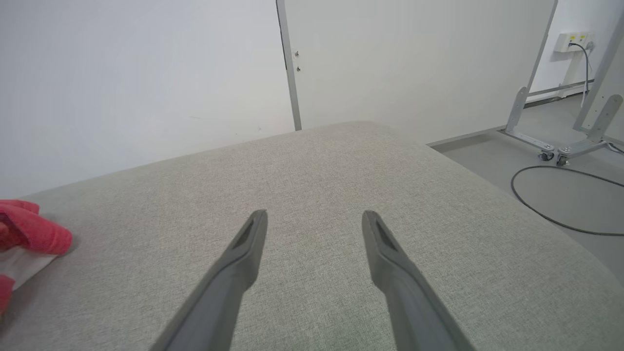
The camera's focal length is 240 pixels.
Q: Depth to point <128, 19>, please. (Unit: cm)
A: 46.0 centimetres
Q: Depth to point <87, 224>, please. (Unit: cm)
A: 28.2 centimetres
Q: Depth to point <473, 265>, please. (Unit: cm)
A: 20.0 centimetres
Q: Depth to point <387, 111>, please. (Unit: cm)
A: 86.7 centimetres
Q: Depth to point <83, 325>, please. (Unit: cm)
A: 18.4 centimetres
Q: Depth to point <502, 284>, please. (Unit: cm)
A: 18.5 centimetres
